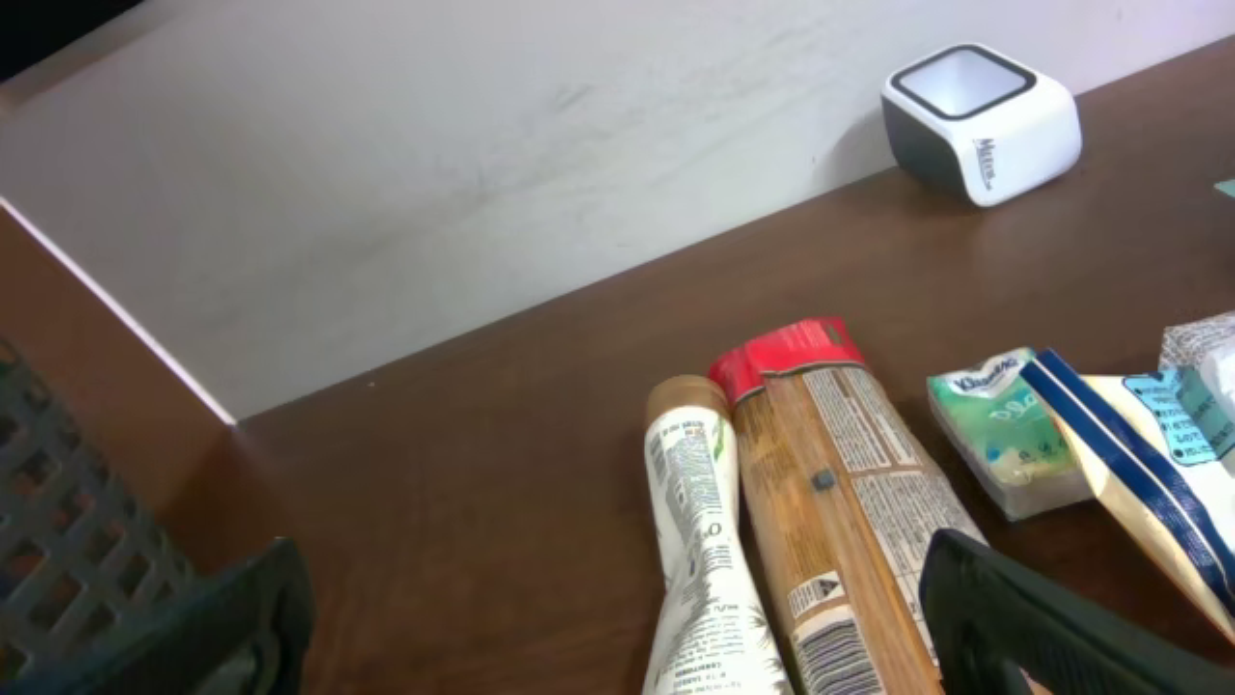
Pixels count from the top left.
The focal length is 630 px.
Q1. With a barrier placed midway between the white barcode scanner and the cream tube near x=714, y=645, which side of it in the image, right or left, would the arm reach to grab the cream tube?
A1. Left

Q2. Tapping the cream tube on its left side as the camera sees it: will that move the cream tube away from the white barcode scanner?
A2. No

Q3. With +z pointing forward from the camera, does the cream tube have the lesser z coordinate compared with the white barcode scanner?
A3. Yes

Q4. If you convert top-origin pixel y to y-up coordinates using y' = height - y, which has the larger y', the white barcode scanner or the cream tube?
A4. The white barcode scanner

Q5. If a level laser beam moves upward across the image from its bottom, which of the white barcode scanner or the cream tube does it cross first?
A5. The cream tube

